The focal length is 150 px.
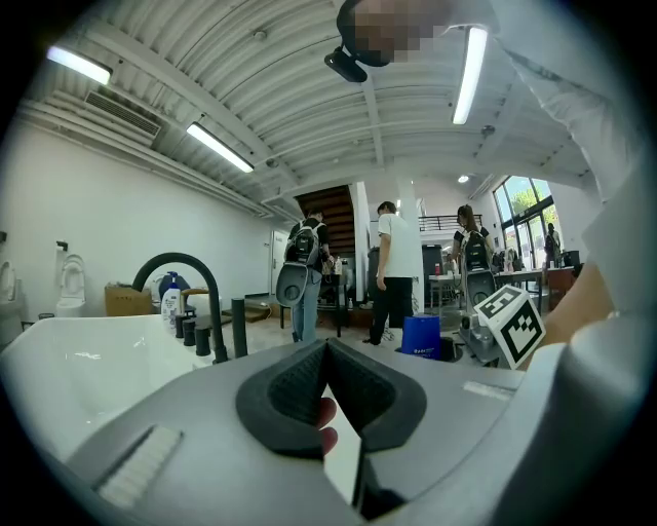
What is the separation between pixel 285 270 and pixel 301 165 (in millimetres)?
2176

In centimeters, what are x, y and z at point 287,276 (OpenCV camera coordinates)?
(-42.6, 15.1, 159.7)

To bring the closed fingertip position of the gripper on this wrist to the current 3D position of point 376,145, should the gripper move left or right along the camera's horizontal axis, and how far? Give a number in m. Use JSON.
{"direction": "right", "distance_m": 0.693}

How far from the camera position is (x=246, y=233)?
146.29 inches

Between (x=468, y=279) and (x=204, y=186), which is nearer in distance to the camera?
(x=468, y=279)

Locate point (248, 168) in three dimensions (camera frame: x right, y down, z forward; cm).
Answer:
(-127.3, -150.3, 210.7)

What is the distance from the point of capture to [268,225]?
14.709 ft

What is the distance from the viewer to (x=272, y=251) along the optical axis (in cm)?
456.2

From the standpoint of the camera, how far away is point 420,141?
1.88 m

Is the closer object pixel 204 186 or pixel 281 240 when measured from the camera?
pixel 204 186

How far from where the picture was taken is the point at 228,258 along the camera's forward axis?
3.19 m

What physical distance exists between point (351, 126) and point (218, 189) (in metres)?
2.62

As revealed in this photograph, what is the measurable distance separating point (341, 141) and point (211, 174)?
259.7 centimetres

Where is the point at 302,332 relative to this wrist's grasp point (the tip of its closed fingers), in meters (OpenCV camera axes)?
(-0.295, 0.716, 1.499)

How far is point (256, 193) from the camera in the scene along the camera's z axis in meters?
3.44

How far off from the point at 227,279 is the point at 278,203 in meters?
2.22

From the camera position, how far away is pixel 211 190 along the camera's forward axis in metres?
2.53

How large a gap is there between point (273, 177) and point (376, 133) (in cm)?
216.4

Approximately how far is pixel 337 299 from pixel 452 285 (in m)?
1.62

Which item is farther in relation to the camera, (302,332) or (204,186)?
(204,186)

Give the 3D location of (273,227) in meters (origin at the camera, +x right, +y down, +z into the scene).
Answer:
(-1.722, -1.104, 4.659)

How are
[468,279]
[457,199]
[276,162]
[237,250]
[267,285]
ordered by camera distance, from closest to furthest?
[468,279] < [276,162] < [237,250] < [267,285] < [457,199]

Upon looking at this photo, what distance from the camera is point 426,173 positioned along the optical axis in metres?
2.21

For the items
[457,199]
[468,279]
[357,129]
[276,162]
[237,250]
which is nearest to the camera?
[468,279]

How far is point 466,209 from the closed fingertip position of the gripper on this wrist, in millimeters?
2285

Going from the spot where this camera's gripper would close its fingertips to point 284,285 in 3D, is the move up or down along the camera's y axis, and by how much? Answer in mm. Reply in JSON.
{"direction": "down", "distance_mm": 185}

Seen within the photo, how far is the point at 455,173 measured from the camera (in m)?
2.05
